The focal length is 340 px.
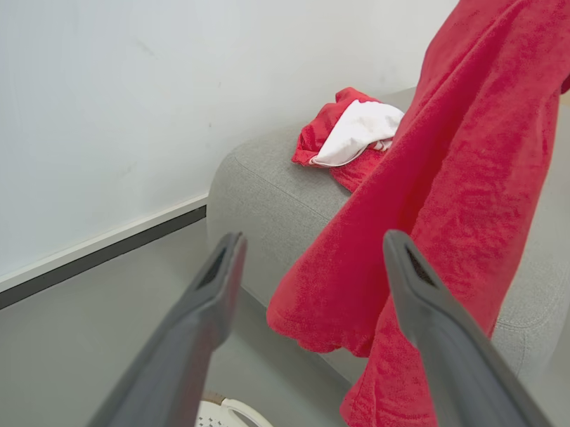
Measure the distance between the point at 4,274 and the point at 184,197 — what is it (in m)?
0.381

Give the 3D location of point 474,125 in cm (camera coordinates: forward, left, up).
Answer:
(15.6, -8.9, 4.2)

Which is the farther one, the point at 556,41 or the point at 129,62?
the point at 129,62

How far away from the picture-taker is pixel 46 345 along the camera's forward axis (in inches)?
24.39

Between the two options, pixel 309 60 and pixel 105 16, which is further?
pixel 309 60

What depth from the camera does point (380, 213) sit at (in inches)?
7.08

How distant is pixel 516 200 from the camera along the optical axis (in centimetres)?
15.4

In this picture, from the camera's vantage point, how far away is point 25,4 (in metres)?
0.486

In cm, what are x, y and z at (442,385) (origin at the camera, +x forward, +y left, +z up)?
(6.7, -3.2, -3.5)

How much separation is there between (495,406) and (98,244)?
0.816 m

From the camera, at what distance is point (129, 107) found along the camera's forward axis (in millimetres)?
662

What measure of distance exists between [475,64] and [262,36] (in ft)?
2.408

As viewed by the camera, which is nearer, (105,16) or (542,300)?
(542,300)

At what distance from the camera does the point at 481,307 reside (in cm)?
16.2

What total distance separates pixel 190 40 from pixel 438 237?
2.213 ft

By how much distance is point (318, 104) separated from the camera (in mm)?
1059

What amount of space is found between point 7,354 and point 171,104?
54.2 cm

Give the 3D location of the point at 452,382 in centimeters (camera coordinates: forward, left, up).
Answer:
(6.4, -3.2, -3.3)

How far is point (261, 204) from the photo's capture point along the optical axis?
0.527 meters

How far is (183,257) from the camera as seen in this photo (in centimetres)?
82.7

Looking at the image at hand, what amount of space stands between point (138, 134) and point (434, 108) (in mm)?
660

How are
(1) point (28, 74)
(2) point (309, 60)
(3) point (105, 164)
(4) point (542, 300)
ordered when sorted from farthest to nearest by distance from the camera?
1. (2) point (309, 60)
2. (3) point (105, 164)
3. (1) point (28, 74)
4. (4) point (542, 300)

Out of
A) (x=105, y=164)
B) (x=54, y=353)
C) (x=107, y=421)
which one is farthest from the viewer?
(x=105, y=164)
